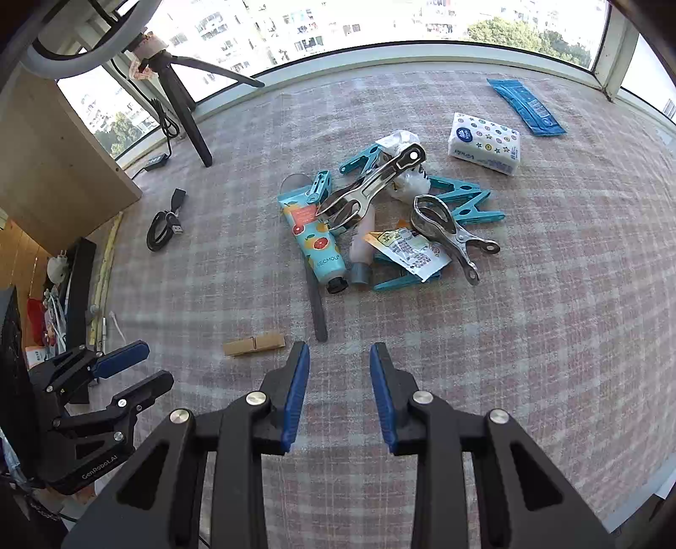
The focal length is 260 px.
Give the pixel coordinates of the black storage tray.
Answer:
(80,292)

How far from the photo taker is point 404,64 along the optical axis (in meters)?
0.29

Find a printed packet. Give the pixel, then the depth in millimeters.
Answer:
(408, 250), 188 millimeters

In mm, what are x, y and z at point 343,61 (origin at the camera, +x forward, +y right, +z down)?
(296, 7, -340)

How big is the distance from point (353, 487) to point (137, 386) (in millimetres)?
189

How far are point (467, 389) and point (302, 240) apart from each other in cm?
18.4

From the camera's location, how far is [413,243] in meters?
0.20

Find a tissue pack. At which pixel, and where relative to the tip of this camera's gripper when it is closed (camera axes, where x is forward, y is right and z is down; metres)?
(485, 144), offset (0.068, 0.141, -0.170)

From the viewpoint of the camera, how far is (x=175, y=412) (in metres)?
0.06

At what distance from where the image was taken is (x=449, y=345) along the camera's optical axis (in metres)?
0.19

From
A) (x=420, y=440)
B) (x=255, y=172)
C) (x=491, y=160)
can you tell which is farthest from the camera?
(x=255, y=172)

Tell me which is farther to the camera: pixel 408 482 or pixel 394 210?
pixel 394 210

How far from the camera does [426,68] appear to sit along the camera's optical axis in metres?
0.28

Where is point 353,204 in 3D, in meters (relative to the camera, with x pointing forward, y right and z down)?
(0.204, 0.012, -0.063)

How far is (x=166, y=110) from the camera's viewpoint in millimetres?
306

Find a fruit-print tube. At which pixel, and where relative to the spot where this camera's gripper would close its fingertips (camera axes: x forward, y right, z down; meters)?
[314, 239], offset (0.087, -0.022, -0.072)

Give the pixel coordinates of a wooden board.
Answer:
(55, 169)

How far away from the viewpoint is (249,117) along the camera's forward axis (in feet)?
1.06

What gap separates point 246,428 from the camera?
6.3 centimetres

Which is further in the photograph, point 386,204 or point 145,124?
point 145,124

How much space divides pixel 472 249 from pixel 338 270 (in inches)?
4.61

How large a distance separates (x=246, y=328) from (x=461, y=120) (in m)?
0.30
